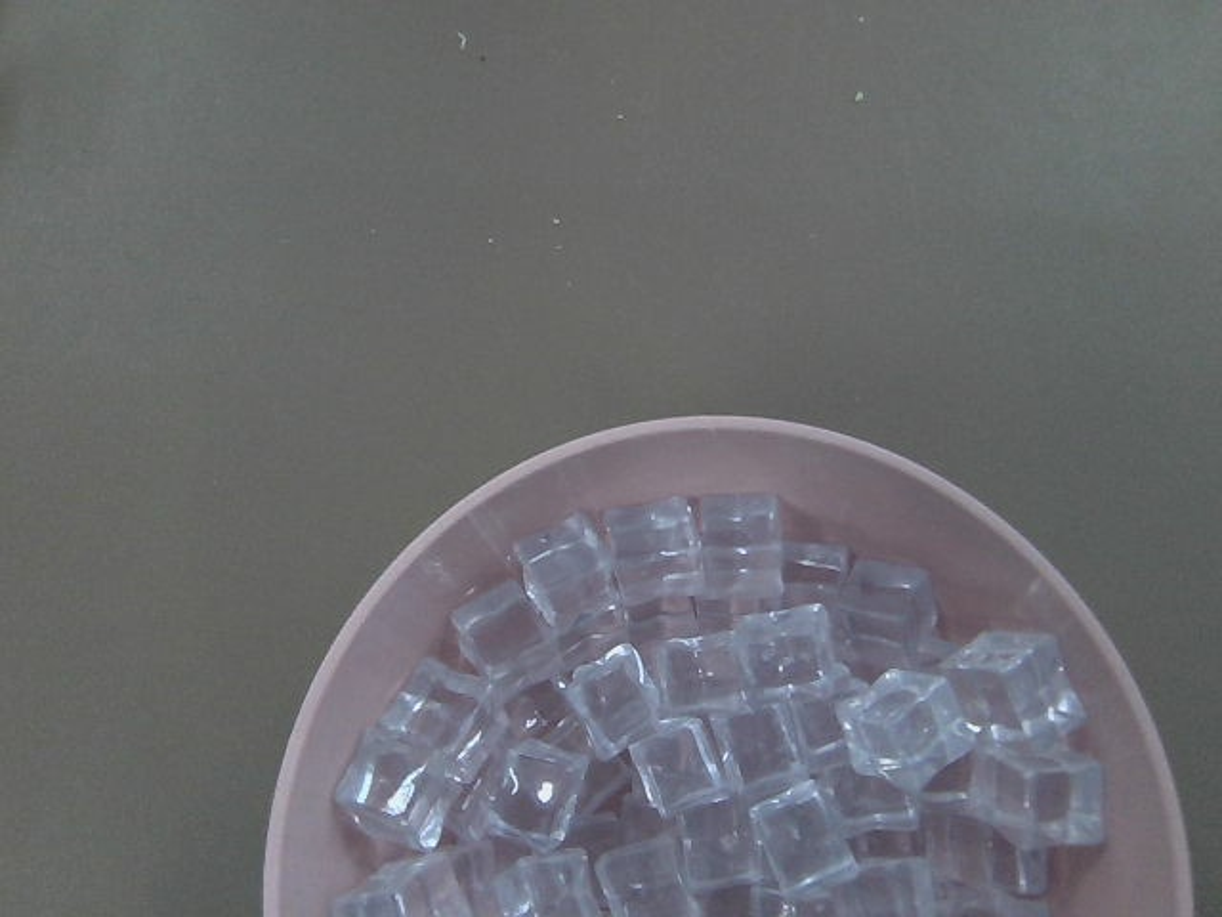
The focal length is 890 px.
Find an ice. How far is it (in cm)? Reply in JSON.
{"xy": [905, 726], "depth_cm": 22.1}
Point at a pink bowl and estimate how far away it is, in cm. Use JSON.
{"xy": [850, 491], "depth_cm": 22.6}
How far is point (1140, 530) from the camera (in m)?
0.304
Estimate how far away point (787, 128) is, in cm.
33.5
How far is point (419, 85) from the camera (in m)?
0.337
